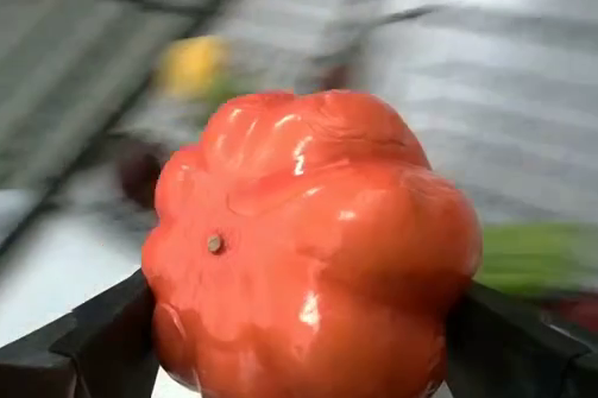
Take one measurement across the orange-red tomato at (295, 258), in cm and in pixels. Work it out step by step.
Actual span ≈ 7.4 cm
Opposite edges: (141, 262), (480, 255)
Span in the image = √((480 − 141)² + (262 − 255)²) = 339 px
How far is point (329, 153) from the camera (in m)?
0.077
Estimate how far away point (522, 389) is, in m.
0.067
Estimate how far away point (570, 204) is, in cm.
27.8
